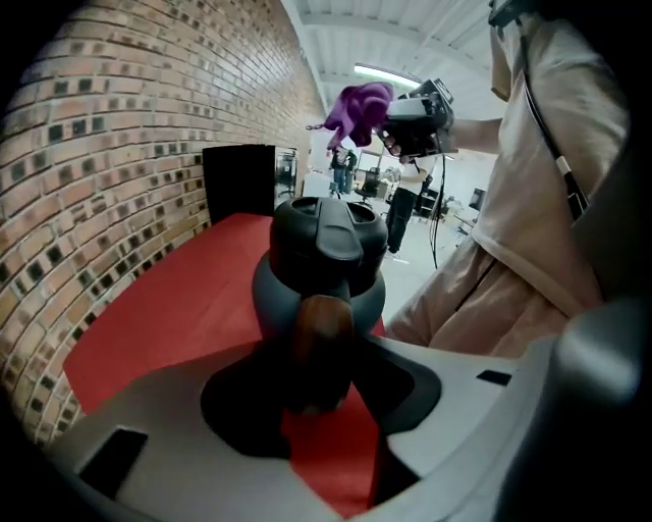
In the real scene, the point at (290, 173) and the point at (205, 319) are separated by 837 mm, point to point.
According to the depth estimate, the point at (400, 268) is 2169 mm from the camera.
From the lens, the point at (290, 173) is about 822 mm away.
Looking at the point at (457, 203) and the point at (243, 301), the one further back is the point at (457, 203).
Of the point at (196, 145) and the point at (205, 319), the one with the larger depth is the point at (196, 145).
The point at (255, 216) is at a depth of 654 mm.
